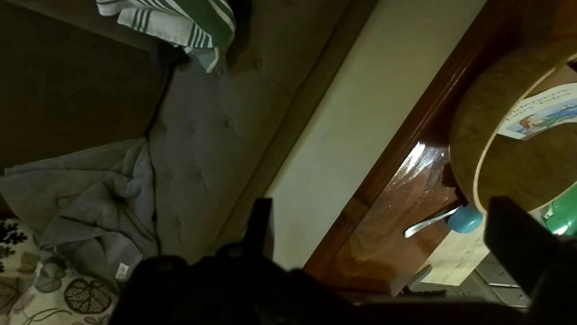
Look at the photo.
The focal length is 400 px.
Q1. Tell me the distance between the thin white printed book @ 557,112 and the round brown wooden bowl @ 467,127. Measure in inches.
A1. 5.8in

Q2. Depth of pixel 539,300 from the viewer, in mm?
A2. 86mm

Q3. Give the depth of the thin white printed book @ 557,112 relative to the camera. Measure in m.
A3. 0.538m

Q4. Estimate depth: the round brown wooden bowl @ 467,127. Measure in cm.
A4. 50.9cm

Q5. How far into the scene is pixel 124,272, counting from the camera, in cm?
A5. 103.9cm

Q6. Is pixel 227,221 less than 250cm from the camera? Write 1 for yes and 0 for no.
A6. 1

